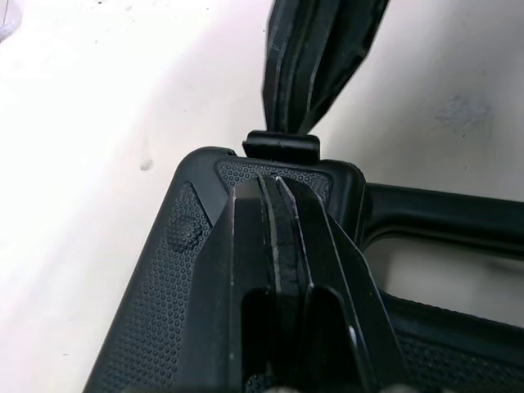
What would a ruler say the latch at (280, 146) is, lengthwise? Approximately 27 mm.
What's the camera depth reading for the latch at (280, 146)? Approximately 108 mm.
